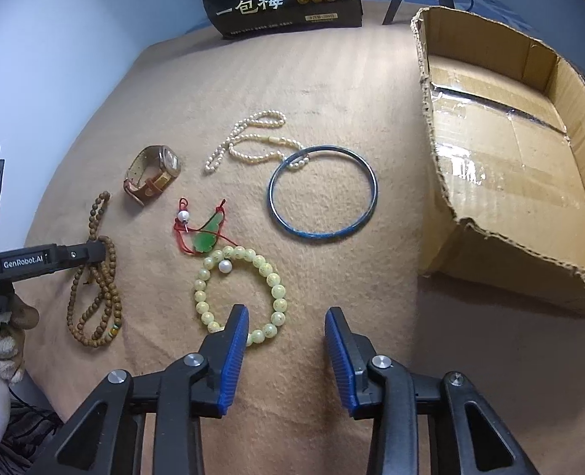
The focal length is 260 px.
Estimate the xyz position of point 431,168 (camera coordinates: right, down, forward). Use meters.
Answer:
(0.051, -0.026, 0.084)

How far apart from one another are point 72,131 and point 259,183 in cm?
51.5

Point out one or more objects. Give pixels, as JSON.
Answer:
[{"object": "brown-strap watch", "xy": [152, 176]}, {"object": "necklace", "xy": [106, 288]}, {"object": "pearl strand", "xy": [256, 141]}, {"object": "blue bangle", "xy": [323, 236]}, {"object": "pale yellow-green bead bracelet", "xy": [280, 290]}, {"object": "open cardboard box", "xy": [512, 141]}]

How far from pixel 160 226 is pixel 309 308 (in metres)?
0.135

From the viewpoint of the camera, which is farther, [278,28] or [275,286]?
[278,28]

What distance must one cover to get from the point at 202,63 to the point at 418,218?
0.375 metres

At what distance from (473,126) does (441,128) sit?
0.101 feet

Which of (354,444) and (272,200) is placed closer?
(354,444)

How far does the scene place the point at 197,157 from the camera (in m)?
0.211

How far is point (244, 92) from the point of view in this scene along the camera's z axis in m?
0.240

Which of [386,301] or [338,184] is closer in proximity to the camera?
[386,301]

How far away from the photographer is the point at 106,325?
6.56 inches

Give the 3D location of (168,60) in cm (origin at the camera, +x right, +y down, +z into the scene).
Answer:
(-23.7, -34.9, 37.8)

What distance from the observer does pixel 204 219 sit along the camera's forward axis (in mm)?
178

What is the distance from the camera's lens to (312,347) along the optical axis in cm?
12.5

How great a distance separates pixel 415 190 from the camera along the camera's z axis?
0.479ft

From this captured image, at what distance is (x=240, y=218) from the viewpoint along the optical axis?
0.556ft

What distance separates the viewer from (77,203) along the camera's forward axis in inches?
10.08
